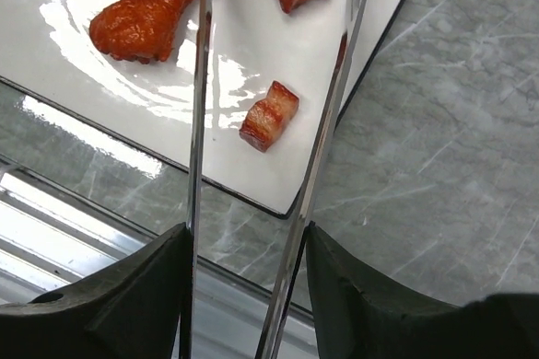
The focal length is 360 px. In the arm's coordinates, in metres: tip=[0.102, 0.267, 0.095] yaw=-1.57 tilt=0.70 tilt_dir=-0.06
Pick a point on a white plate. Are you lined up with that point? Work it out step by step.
White plate: at (24, 19)
Spot straight below the gripper: (246, 200)
Error right in the image ≈ -0.119 m
Error up in the image ≈ 0.102 m
Image right, in the arm's axes = (cos(yaw), sin(yaw)) = (cos(-1.57), sin(-1.57)) = (0.001, -1.000)
Image up, in the arm's axes = (-sin(yaw), cos(yaw)) = (1.000, 0.001)
Move = error right × image right + error up × image up = -0.119 × (0.001, -1.000) + 0.102 × (1.000, 0.001) = (0.102, 0.119) m
New position = tip + move = (0.102, 0.267) + (0.102, 0.119) = (0.204, 0.386) m
Length of the move = √(0.102² + 0.119²) = 0.157 m
Lined up (within 0.02 m)? 0.157 ≥ 0.02, so no
